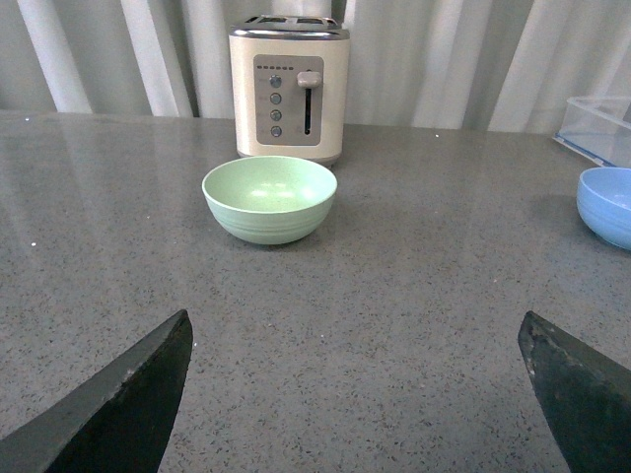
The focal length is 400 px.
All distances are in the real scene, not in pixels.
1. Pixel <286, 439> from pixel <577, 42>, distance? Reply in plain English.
Around 0.824 meters.
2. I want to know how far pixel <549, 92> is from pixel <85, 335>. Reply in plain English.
Just about 0.854 meters.
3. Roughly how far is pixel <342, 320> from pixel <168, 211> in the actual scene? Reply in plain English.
Around 0.262 meters.
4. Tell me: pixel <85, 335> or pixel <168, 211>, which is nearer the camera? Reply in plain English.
That would be pixel <85, 335>.
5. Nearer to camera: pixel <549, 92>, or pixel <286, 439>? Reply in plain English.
Looks like pixel <286, 439>.
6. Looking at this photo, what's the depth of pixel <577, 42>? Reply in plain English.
The camera is 0.698 meters from pixel <577, 42>.
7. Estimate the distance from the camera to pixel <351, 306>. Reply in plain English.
Somewhere near 0.332 meters.
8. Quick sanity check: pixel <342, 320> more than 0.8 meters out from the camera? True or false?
False.
